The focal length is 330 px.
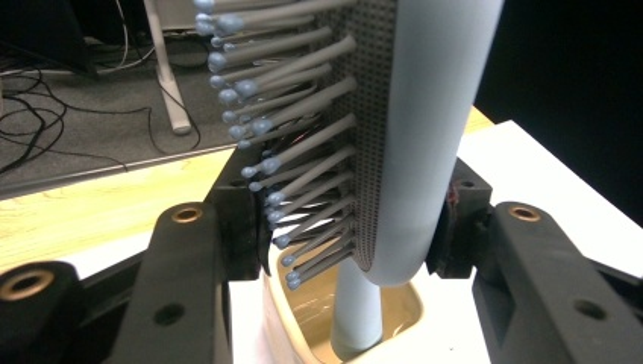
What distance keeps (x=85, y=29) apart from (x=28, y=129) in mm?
482

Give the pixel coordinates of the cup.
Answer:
(304, 319)

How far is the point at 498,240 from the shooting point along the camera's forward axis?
74mm

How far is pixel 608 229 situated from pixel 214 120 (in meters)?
1.295

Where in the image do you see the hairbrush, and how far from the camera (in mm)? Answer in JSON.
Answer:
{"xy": [410, 152], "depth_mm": 67}

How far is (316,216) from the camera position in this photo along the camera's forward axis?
3.27 inches

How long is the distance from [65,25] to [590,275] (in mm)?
1524

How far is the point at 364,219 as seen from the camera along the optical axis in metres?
0.084

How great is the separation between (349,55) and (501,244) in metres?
0.052

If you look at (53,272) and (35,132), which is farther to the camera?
(35,132)

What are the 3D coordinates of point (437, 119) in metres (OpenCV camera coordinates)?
(0.022, -0.012, 0.061)

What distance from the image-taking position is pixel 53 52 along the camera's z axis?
1.227m

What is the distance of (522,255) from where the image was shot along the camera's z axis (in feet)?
0.209

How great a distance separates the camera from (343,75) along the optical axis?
0.067m

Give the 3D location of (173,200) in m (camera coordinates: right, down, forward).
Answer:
(-0.156, 0.021, 0.349)

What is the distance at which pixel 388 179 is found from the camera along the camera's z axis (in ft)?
0.238

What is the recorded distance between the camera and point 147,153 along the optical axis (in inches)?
47.25

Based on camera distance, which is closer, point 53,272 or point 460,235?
point 53,272

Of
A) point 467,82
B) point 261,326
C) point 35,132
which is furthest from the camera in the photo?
point 35,132
